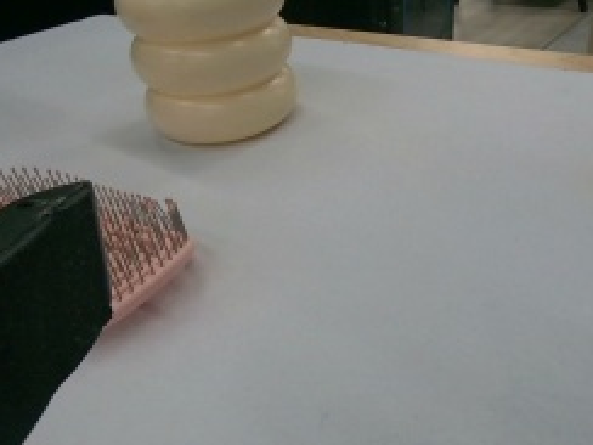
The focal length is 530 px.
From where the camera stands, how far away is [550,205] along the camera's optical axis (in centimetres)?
24.1

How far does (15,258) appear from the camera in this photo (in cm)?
6.9

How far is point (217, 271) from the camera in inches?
9.30

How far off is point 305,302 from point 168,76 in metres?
0.176

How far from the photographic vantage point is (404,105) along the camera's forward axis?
0.361 m

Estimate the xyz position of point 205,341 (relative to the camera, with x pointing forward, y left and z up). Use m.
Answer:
(0.202, 0.034, -0.045)

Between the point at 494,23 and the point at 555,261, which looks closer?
the point at 555,261

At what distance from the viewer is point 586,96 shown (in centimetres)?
33.7

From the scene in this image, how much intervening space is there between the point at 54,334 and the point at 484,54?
0.487 metres

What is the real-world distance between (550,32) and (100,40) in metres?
2.668

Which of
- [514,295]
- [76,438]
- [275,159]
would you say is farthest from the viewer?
[275,159]

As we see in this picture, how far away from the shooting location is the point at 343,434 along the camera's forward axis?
0.529ft

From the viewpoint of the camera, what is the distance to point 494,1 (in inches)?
130.59

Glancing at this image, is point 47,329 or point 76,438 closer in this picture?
point 47,329

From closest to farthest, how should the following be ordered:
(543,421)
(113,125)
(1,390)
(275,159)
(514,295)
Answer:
1. (1,390)
2. (543,421)
3. (514,295)
4. (275,159)
5. (113,125)

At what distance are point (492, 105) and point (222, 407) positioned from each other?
266mm

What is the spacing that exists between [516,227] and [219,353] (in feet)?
0.455

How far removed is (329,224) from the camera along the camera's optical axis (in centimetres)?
25.4

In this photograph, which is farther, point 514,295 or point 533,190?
point 533,190

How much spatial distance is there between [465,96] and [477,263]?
0.606 ft

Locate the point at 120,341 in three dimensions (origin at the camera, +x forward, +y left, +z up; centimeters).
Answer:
(20.8, 6.7, -4.5)

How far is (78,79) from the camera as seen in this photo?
1.631ft

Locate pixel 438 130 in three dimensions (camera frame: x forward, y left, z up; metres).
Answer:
(0.323, -0.089, 0.058)
